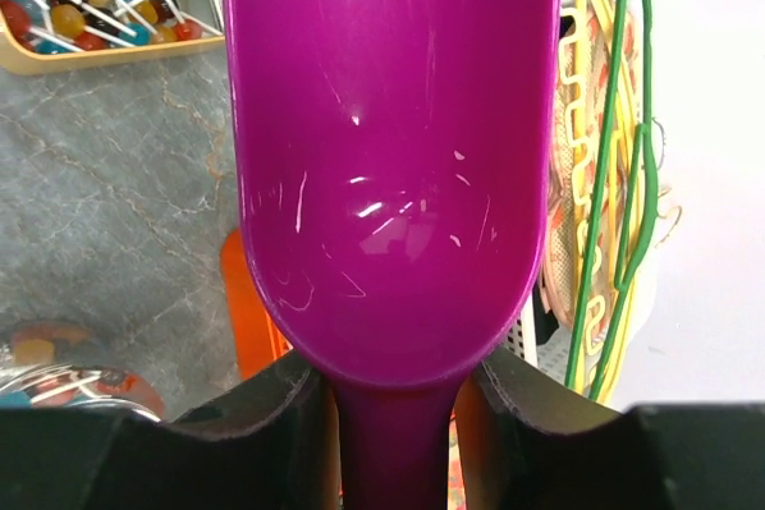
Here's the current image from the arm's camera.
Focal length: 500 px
Q1. distance from fingertips to the empty scoop at [392, 171]?
[A] 10.8 centimetres
[B] 5.8 centimetres
A1. [B] 5.8 centimetres

